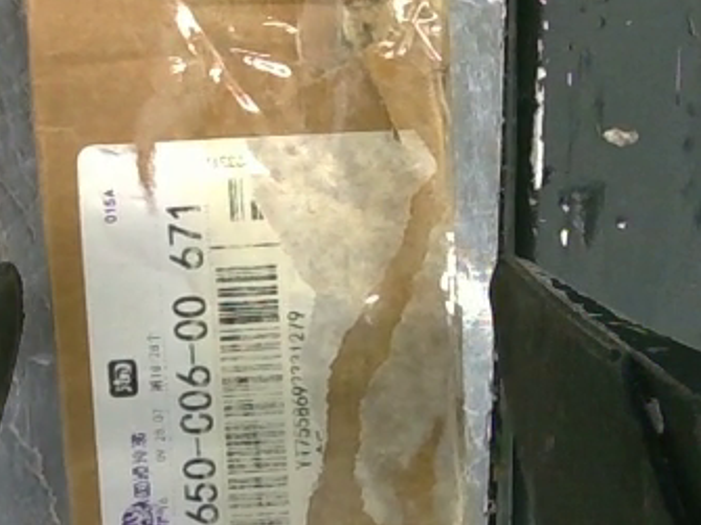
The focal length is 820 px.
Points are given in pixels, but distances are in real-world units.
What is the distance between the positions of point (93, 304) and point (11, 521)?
0.360 feet

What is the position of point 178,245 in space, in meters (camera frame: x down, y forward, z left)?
(-0.003, 0.140, 0.030)

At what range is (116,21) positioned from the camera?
13.2cm

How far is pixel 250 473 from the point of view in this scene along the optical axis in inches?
5.83

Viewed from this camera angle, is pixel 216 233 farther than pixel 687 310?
No

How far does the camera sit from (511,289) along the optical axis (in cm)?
14.1

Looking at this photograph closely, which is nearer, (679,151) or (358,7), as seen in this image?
(358,7)

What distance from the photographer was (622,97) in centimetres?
22.2

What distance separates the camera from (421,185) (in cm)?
14.2

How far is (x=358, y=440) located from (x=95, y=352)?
0.160 ft

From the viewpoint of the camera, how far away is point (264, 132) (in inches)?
5.45

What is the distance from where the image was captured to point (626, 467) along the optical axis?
0.099 metres

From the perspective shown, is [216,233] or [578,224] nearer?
[216,233]

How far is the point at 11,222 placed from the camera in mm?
203

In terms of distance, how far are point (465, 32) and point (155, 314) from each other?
11.9cm

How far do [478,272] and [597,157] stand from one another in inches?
1.73

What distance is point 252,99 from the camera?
13.7cm

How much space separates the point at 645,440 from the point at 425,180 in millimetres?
62

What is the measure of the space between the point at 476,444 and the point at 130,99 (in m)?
0.145

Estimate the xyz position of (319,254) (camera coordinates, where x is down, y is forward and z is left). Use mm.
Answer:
(-2, 143, 6)

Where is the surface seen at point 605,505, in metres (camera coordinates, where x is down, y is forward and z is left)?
(0.029, 0.105, -0.030)
